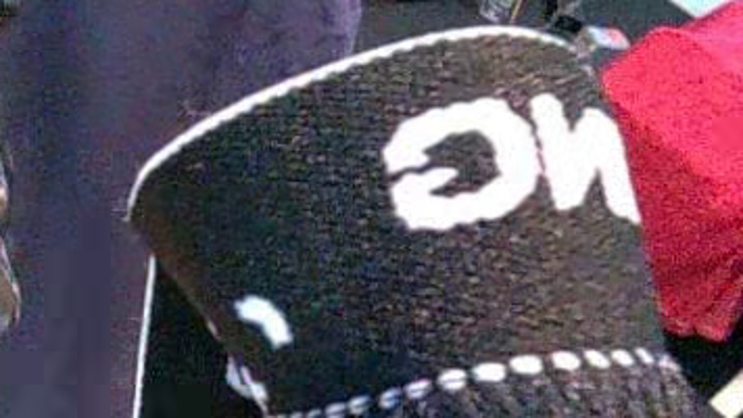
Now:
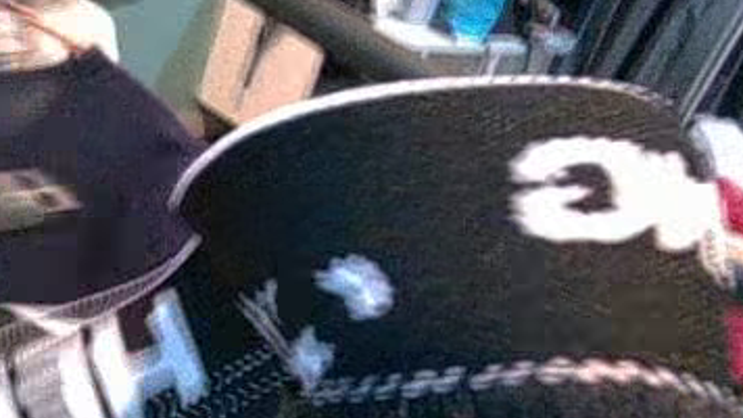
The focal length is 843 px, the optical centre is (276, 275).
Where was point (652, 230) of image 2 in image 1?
moved
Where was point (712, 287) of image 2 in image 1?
on the gripper
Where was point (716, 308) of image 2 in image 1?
on the gripper
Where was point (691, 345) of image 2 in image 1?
on the gripper
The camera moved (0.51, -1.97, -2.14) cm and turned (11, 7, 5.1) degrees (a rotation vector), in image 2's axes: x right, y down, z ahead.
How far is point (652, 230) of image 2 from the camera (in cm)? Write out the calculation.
Same point in image 1: it moved, so can't triangulate
Depth: about 6.7 cm
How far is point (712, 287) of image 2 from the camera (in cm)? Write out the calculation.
Same point in image 1: it moves with the camera, so can't triangulate
Depth: about 6.8 cm
